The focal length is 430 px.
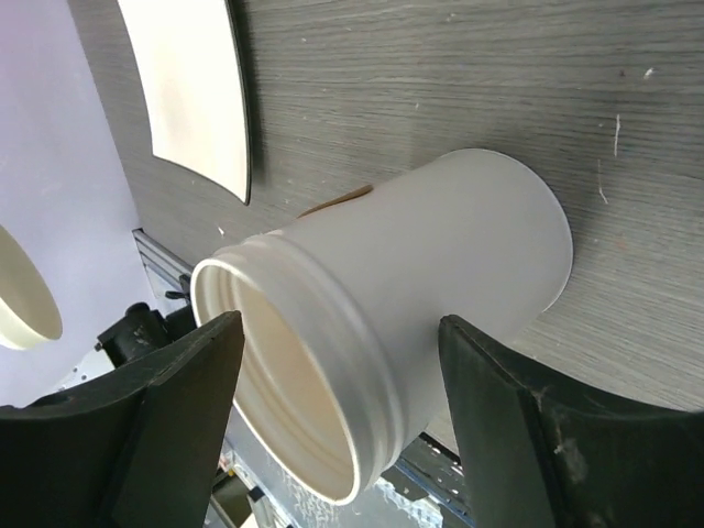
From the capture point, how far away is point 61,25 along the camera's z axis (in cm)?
63.5

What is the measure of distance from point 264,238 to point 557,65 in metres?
0.146

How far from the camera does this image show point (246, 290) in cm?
18.7

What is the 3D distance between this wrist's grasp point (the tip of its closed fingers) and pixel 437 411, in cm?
5.0

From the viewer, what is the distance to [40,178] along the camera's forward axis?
685 millimetres

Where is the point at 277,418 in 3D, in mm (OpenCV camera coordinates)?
(-32, 69, 199)

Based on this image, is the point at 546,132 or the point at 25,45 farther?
the point at 25,45

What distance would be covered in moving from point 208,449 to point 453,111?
0.656 feet

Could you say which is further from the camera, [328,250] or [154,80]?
[154,80]

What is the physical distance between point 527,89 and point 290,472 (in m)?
0.202

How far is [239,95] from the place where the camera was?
0.346 meters

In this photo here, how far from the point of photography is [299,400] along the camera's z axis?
19.9 centimetres

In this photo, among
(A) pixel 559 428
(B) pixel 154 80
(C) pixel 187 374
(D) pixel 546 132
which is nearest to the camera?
(A) pixel 559 428

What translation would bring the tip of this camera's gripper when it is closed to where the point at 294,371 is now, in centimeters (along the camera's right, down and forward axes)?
(-2.2, 3.0, 5.3)

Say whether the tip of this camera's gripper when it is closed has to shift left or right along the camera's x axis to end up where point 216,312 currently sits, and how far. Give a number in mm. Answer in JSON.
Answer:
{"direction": "left", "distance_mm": 56}

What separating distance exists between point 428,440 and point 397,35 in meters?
0.314

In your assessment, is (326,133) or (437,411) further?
(326,133)

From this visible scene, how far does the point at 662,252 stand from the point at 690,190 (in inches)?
1.12

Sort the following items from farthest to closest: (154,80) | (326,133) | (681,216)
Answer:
(154,80) → (326,133) → (681,216)

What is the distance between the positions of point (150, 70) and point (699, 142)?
476 millimetres

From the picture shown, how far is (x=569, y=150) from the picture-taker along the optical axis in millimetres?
195

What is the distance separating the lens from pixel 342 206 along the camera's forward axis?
0.581 feet

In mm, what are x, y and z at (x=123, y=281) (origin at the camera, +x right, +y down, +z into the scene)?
(-434, 23, 838)

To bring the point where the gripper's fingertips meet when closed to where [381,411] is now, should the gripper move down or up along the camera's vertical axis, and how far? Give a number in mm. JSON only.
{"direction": "down", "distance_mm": 26}

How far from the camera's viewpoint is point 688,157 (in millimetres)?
165

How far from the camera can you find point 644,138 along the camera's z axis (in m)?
0.173

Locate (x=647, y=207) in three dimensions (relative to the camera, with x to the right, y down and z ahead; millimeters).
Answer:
(128, -26, 182)
